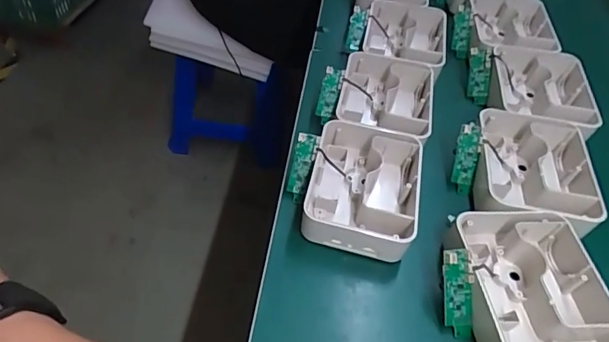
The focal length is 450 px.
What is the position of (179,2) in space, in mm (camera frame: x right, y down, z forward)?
(-305, -411, 1049)

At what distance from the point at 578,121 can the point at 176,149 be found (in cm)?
108.9

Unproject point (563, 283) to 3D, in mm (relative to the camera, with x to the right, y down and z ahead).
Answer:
(215, 94, 419)

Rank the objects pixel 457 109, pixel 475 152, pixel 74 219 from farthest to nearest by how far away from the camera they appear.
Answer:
pixel 74 219 > pixel 457 109 > pixel 475 152

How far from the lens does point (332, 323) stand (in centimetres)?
38.6

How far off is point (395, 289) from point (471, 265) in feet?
0.237

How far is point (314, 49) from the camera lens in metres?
0.622

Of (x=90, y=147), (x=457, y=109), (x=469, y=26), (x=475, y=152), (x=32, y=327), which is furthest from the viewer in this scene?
(x=90, y=147)

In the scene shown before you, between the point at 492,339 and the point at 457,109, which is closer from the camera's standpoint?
the point at 492,339

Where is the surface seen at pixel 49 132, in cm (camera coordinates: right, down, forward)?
(-86.7, -13.0, 142.9)

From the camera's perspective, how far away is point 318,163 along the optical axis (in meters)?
0.454

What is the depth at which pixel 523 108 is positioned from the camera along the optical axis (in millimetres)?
550

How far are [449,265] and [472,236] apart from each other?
78mm

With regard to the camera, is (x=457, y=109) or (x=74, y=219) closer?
(x=457, y=109)

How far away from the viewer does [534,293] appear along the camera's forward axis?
39.9cm

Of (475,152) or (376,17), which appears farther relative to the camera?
(376,17)

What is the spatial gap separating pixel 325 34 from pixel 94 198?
969mm

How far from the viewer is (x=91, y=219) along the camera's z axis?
127.0cm

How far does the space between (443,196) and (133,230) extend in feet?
3.379

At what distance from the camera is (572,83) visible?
59.2 cm

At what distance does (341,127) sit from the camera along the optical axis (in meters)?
0.477

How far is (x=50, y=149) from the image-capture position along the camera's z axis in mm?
1369

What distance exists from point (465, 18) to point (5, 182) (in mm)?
1303
